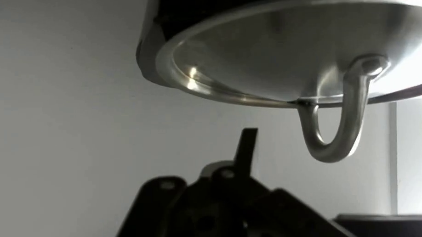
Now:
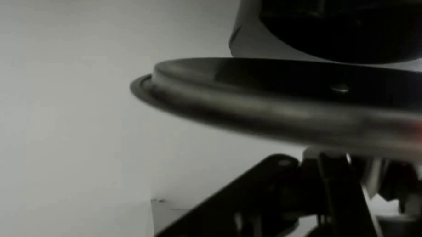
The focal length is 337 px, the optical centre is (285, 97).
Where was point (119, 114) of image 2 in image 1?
[19, 165]
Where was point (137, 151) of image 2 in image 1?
[46, 207]
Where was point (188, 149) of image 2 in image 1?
[113, 197]
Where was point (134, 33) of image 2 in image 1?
[33, 66]
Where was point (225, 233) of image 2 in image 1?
on the gripper
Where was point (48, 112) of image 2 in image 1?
out of view
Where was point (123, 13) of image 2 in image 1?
[16, 44]
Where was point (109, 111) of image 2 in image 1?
[4, 163]
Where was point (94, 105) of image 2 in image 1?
out of view
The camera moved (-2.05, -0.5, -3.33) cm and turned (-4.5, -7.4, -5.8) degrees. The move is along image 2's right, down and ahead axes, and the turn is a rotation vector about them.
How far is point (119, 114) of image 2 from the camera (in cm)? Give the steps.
Same point in image 1: (19, 165)
Lens distortion: small
Without the rotation = (19, 165) rotated by (4.5, 7.4, 5.8) degrees = (82, 111)
Disparity in x = 82 - 119 = -37 px
Pixels from centre = 82 - 285 = -203 px
Depth = (focal length * move right - pixels from centre * move ahead) / disparity = (337 * (-2.05) - (-203) * (-3.33)) / (-37) = (-690.85 - 675.99) / (-37) = -1366.84 / (-37) = 36.9 cm
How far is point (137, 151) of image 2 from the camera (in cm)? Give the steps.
Same point in image 1: (46, 207)
Lens distortion: small
Without the rotation = (46, 207) rotated by (4.5, 7.4, 5.8) degrees = (102, 151)
Disparity in x = 102 - 137 = -35 px
Pixels from centre = 102 - 285 = -183 px
Depth = (focal length * move right - pixels from centre * move ahead) / disparity = (337 * (-2.05) - (-183) * (-3.33)) / (-35) = (-690.85 - 609.39) / (-35) = -1300.24 / (-35) = 37.1 cm
